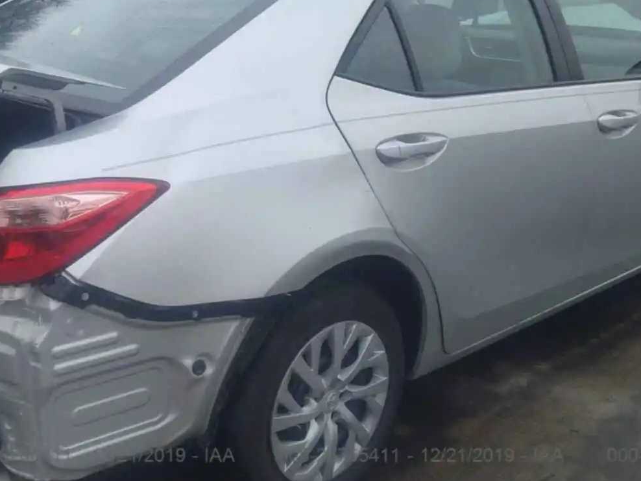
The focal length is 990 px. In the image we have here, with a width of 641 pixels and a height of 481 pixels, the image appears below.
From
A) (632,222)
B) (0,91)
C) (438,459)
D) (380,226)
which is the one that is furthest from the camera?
(632,222)

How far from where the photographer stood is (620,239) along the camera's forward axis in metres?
3.92

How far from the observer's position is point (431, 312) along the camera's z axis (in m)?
3.10

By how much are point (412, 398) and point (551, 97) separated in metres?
1.21

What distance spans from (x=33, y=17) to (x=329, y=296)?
1.51 metres

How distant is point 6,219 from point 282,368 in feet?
2.73

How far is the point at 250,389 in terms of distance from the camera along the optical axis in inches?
102

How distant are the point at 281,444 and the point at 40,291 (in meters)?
0.86

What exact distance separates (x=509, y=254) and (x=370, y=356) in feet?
2.28

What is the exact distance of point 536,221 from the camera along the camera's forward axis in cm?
341

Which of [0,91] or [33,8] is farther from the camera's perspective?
[33,8]

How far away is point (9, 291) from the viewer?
2240 millimetres

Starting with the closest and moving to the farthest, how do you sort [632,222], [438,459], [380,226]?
1. [380,226]
2. [438,459]
3. [632,222]

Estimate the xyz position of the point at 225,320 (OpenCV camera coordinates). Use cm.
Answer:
(-24, 20, 244)

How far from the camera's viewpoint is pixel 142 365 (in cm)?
235

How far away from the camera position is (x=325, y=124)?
2.71m

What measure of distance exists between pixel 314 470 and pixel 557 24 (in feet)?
6.14

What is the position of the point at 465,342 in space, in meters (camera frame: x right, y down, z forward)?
(0.48, 0.34, 3.34)

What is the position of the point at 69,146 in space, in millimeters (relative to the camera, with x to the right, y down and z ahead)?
(-590, -221, 2285)

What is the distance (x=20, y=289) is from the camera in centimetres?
223

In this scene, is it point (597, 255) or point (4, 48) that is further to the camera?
point (597, 255)

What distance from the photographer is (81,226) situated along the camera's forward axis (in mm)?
2217

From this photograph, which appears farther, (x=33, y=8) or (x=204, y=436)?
(x=33, y=8)
